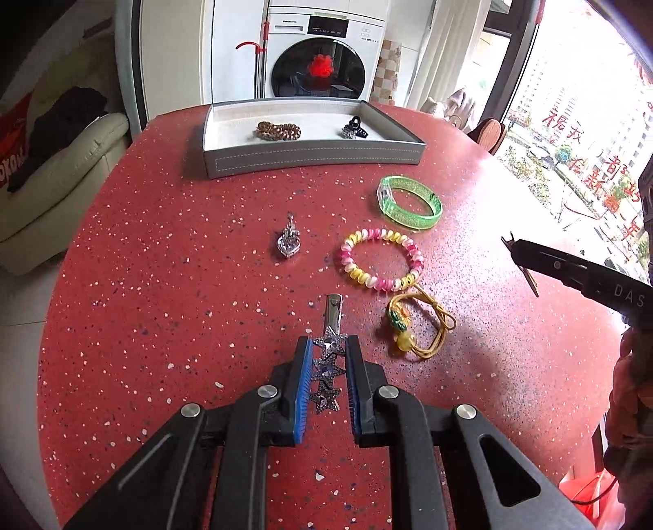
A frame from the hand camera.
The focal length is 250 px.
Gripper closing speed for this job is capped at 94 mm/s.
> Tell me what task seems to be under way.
Putting accessories into a tray
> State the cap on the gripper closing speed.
The gripper closing speed is capped at 94 mm/s.
> how far the grey tray at [314, 157] from the round red speckled table at [163, 285]
around 8.3 inches
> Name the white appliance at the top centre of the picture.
A front-loading washing machine
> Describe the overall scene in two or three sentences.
A round red speckled table holds a grey tray and several small accessories, including a beaded bracelet, a green bangle and a star-decorated clip. Black gripper jaws reach in from the bottom of the picture. A washing machine stands in the background and a large window lets in light on the right.
